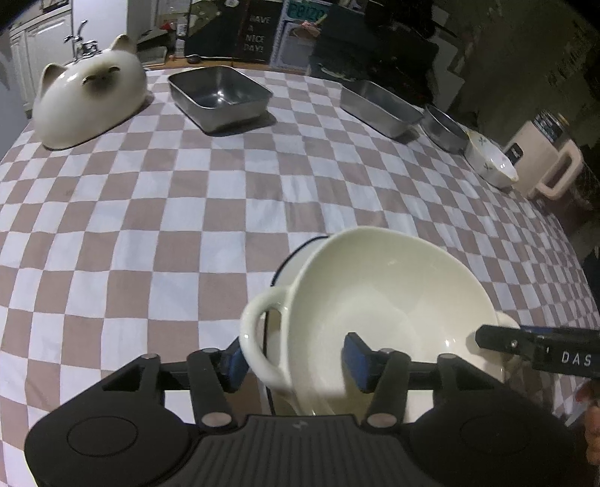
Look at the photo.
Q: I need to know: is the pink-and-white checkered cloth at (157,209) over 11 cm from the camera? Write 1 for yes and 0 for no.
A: 1
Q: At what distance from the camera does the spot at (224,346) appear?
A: 19.1 cm
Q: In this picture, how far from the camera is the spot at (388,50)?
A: 137.4 cm
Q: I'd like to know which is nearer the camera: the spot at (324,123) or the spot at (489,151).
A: the spot at (324,123)
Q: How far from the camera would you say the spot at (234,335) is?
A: 19.7 cm
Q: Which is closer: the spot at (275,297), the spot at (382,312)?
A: the spot at (275,297)
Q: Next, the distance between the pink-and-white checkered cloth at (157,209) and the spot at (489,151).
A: 66.0 cm
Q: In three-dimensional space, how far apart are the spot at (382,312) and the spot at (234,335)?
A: 11.1 cm
